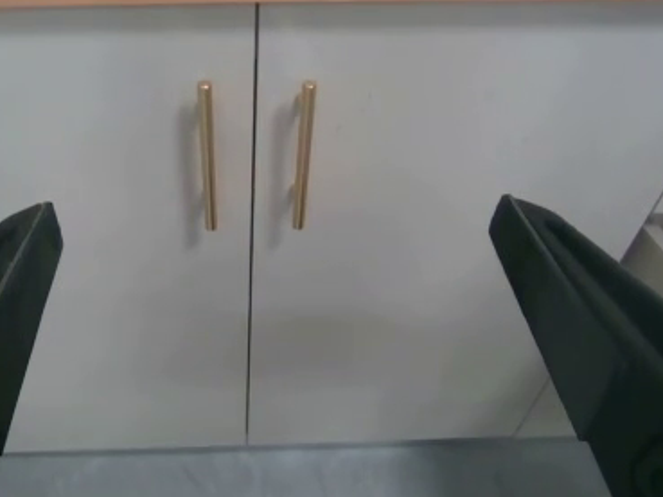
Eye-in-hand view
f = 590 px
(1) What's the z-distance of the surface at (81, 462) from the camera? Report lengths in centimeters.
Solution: 86 centimeters.
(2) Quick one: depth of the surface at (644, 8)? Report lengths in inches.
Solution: The depth is 17 inches.
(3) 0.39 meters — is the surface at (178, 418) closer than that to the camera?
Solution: no
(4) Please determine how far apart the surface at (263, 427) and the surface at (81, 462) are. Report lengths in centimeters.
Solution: It comes to 30 centimeters.
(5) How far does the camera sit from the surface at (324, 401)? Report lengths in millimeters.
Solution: Its depth is about 790 millimeters.
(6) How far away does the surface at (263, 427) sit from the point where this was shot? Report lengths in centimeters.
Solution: I'd estimate 82 centimeters.
